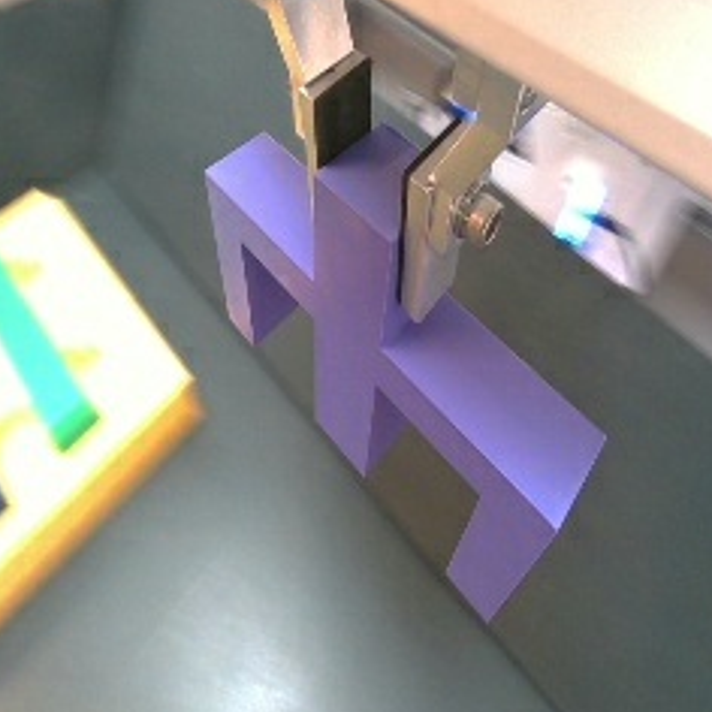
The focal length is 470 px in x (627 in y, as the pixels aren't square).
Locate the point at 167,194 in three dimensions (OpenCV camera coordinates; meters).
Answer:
(-0.199, -0.128, 0.493)

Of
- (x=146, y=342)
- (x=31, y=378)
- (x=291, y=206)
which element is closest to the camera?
(x=291, y=206)

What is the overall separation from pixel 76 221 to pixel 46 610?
0.31m

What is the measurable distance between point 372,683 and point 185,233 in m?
0.36

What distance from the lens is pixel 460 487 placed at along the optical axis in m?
0.36

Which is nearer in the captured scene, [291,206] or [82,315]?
[291,206]

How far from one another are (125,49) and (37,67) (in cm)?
8.7

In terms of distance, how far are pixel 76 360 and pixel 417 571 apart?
0.31m

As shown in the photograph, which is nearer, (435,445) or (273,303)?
(435,445)

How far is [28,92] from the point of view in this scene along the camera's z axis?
48.4 centimetres

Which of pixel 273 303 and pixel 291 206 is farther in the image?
pixel 273 303

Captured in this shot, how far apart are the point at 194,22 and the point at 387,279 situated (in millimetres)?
434

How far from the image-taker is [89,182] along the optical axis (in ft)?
1.78

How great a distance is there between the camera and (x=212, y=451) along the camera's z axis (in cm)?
41.5

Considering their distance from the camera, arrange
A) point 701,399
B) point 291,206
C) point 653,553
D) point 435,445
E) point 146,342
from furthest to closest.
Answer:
point 146,342 → point 653,553 → point 701,399 → point 291,206 → point 435,445

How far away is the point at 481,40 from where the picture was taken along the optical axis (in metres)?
0.07

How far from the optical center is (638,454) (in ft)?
0.99

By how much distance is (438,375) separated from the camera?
150 millimetres

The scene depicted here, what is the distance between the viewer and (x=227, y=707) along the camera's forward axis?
1.099 ft

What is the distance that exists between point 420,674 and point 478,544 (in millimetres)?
230

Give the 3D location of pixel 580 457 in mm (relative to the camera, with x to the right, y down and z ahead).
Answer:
(66, 22, 139)

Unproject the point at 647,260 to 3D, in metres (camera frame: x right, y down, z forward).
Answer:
(0.336, -0.082, 0.539)

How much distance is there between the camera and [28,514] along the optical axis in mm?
330
